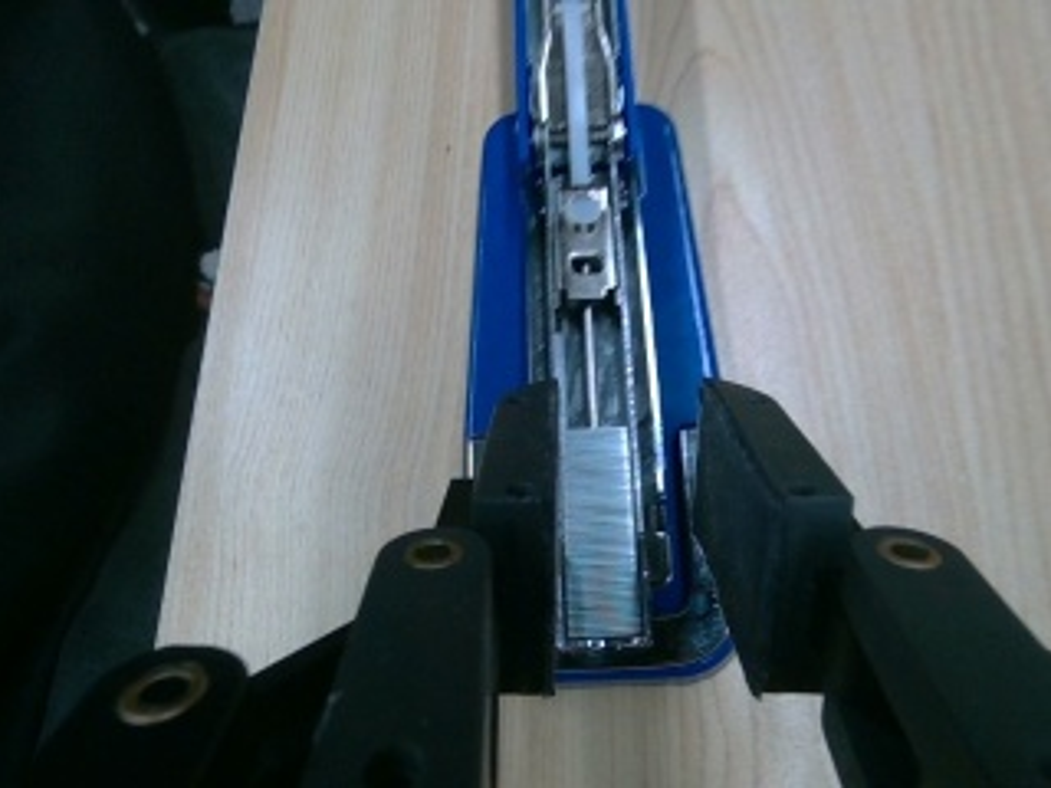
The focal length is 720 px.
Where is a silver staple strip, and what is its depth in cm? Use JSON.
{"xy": [605, 533], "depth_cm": 12.1}
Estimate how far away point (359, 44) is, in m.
0.200
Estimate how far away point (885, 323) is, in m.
0.165
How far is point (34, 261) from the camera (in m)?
0.201
